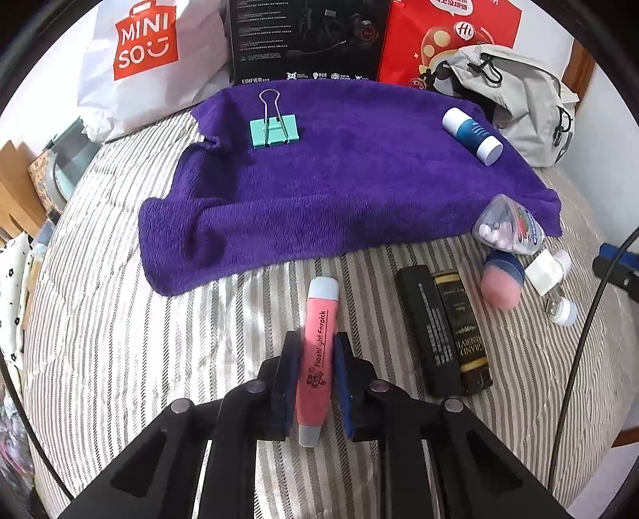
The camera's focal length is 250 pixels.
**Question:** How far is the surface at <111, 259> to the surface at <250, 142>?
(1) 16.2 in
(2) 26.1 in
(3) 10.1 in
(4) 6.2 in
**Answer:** 4

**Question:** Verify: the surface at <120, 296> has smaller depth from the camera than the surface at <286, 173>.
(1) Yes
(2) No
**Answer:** 1

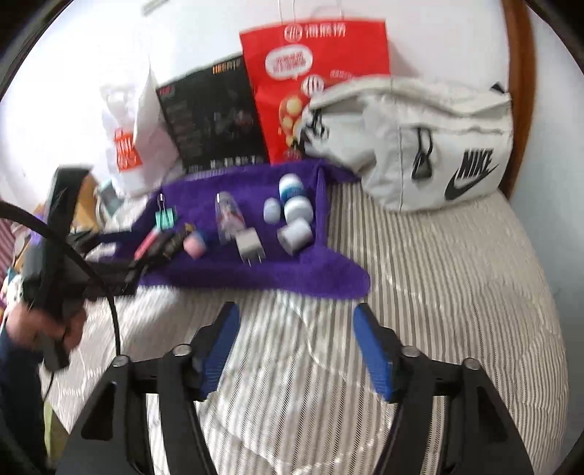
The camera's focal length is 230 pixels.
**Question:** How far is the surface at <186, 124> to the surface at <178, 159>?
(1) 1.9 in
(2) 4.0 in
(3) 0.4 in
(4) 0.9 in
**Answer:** 2

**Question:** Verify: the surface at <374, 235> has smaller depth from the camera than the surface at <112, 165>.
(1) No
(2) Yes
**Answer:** 2

